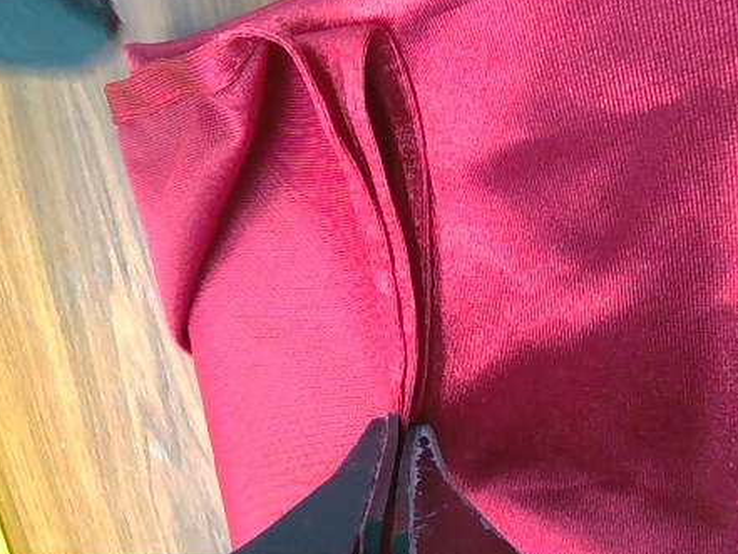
As the crow flies, the surface at (74, 112) to the surface at (220, 37) is 8.1 cm.
The z-distance from the camera to the surface at (241, 181) is 15.7 cm.
The camera depth at the surface at (74, 112) is 20.4 cm.
From the lens, the surface at (285, 546) is about 7.8 cm away.
Weighing the surface at (220, 37) against the surface at (615, 213) for camera distance, the nearer is the surface at (615, 213).
How much farther the surface at (357, 365) is than the surface at (670, 174) from the camera: 4.3 cm.
